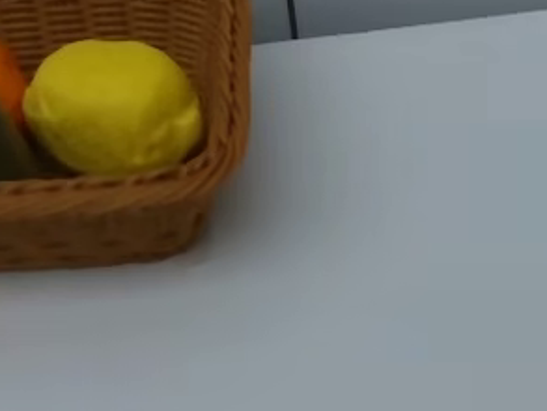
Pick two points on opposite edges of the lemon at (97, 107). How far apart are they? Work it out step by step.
True size: about 7.8 cm
Opposite edges: (25, 107), (198, 107)
Size in pixels = 198 - 25 = 173 px
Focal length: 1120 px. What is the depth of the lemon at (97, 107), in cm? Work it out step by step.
Depth = focal length * true size / size in pixels = 1120 * 7.8 / 173 = 50.5 cm
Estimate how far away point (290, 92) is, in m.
0.646
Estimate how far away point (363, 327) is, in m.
0.515
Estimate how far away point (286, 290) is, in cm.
53.4
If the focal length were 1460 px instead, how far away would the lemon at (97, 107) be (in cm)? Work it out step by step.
Depth = focal length * true size / size in pixels = 1460 * 7.8 / 173 = 65.8 cm
